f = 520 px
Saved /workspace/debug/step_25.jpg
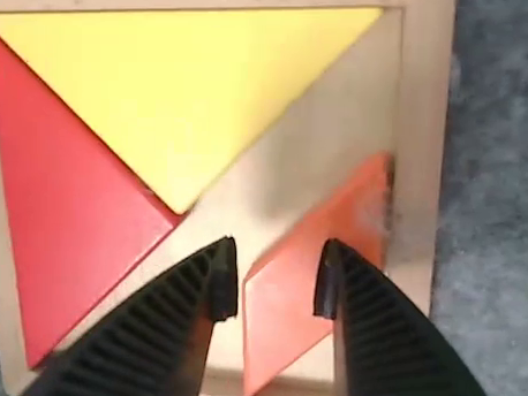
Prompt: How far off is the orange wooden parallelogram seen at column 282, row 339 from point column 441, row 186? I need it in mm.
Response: 60 mm

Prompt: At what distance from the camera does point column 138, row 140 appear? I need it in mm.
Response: 143 mm

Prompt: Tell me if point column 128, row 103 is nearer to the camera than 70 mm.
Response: no

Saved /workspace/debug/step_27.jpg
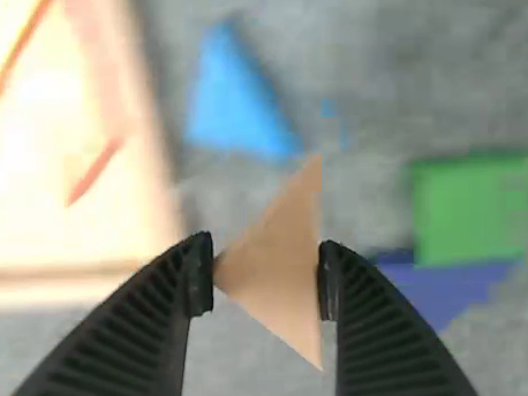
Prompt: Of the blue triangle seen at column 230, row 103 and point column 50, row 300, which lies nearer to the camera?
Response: the blue triangle seen at column 230, row 103

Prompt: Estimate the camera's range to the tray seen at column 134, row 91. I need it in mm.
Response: 150 mm

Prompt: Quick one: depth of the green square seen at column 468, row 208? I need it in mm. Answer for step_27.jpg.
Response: 162 mm

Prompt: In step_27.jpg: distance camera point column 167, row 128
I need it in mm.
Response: 164 mm

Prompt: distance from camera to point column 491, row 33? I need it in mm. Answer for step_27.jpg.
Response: 143 mm

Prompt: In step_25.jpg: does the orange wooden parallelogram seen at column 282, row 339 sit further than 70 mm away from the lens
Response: yes

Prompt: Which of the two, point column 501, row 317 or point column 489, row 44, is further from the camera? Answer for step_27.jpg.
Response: point column 501, row 317

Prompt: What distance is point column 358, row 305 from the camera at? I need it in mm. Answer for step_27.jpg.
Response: 106 mm

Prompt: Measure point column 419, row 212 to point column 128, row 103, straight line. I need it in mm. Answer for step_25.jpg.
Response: 81 mm

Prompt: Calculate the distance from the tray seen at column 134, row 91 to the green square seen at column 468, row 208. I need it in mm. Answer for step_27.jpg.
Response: 108 mm

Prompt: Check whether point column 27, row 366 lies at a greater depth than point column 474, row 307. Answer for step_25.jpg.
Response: yes

